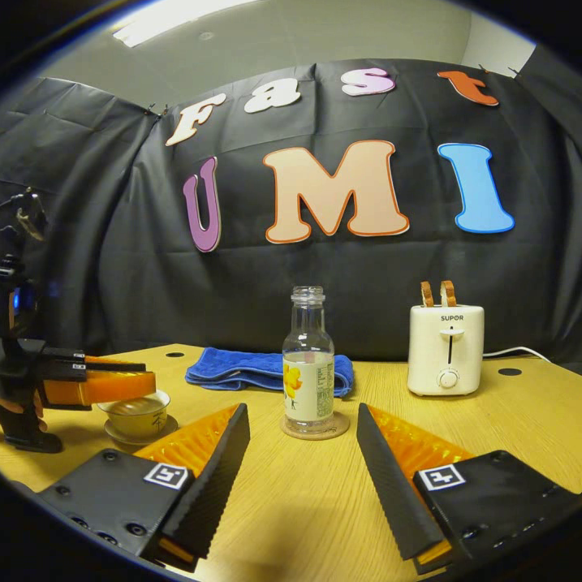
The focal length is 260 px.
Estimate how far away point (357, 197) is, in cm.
60.8
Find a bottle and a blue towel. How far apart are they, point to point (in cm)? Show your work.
Bottle: pixel (307, 349), depth ~ 27.5 cm
Blue towel: pixel (228, 369), depth ~ 44.1 cm
Offset in the image plane ~ 17.1 cm
Depth offset = 44.1 - 27.5 = 16.6 cm
Distance = sqrt(offset in the image plane**2 + depth offset**2) = sqrt(17.1**2 + 16.6**2) = 23.8 cm
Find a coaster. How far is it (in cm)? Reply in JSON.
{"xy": [336, 424], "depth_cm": 30.3}
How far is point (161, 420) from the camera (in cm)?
23.6
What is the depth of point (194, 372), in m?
0.45
